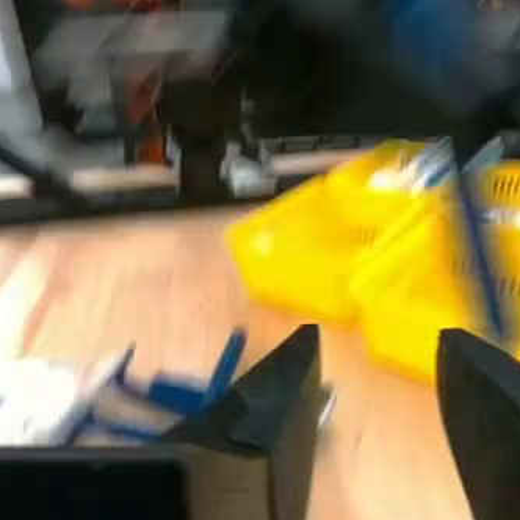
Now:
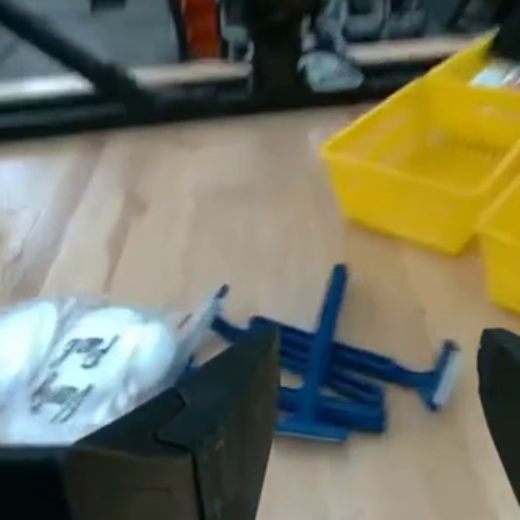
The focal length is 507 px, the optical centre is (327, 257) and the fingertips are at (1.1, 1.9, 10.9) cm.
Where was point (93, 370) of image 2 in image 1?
out of view
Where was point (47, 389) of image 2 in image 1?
out of view
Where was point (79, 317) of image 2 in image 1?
out of view
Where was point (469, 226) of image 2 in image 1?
[350, 293]
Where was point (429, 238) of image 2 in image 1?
[321, 306]
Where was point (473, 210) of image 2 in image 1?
[355, 281]
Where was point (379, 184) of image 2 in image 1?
[274, 259]
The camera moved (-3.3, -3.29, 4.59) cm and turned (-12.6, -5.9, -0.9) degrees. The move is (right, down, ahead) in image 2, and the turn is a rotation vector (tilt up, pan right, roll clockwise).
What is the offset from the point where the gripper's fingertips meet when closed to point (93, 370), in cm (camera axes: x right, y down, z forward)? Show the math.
Match in image 1: out of view, so can't triangulate
Depth ≈ 23.0 cm
Right of the camera = (x - centre x) * depth / focal length = (93 - 327) * 23.0 / 507 = -10.6 cm
Down from the camera = (y - centre y) * depth / focal length = (370 - 257) * 23.0 / 507 = 5.1 cm
Offset = (right, down, depth) - fingertips = (-10.6, 5.1, 23.0) - (1.1, 1.9, 10.9) = (-11.7, 3.2, 12.1) cm
Would the fingertips close on that exact spot? no
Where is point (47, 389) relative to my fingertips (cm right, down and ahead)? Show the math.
Match in image 1: out of view, so can't triangulate
Depth ≈ 22.7 cm
Right of the camera ≈ -12.7 cm
Down from the camera ≈ 6.0 cm
Offset = (right, down, depth) - fingertips = (-12.7, 6.0, 22.7) - (1.1, 1.9, 10.9) = (-13.8, 4.1, 11.8) cm
Would the fingertips close on that exact spot? no
